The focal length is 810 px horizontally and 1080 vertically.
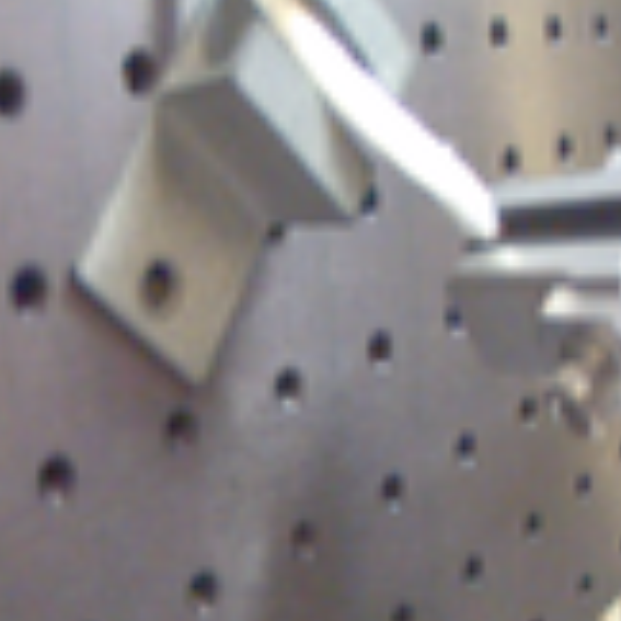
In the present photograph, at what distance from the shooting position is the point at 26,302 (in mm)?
140

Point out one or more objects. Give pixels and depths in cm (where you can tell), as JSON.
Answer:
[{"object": "cable", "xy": [394, 141]}, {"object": "fixture", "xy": [241, 126], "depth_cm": 13.0}]

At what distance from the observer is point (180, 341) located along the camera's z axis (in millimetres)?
143

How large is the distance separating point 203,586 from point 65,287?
56mm

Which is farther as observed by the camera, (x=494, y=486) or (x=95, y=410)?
(x=494, y=486)

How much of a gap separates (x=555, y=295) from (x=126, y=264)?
71 mm

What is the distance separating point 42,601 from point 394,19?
11.8 centimetres

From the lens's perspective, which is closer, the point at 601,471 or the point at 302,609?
the point at 302,609

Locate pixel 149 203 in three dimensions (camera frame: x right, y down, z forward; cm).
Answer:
(-2.8, -1.4, 13.8)

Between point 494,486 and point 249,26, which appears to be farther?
point 494,486

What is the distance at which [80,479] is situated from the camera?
0.136 meters

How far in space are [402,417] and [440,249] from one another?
0.102 ft

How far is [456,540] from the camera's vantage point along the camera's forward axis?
19.6cm

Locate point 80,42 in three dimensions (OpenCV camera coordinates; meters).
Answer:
(-0.040, -0.035, 0.132)

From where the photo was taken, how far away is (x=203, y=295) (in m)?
0.146

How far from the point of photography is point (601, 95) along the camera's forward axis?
8.98 inches

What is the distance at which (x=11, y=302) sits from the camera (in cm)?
12.8

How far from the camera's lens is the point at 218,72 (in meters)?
0.122
